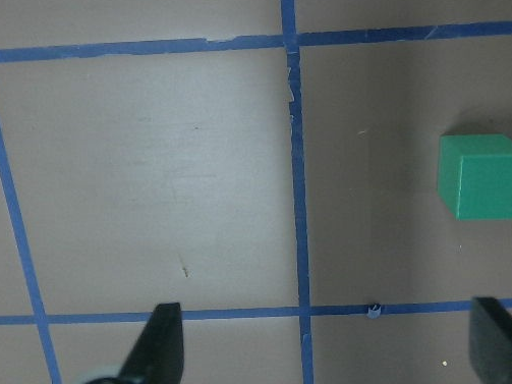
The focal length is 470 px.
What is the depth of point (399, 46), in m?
0.35
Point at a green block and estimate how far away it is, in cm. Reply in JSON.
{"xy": [482, 184], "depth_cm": 33.0}
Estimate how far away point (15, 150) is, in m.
0.38
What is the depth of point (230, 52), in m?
0.35
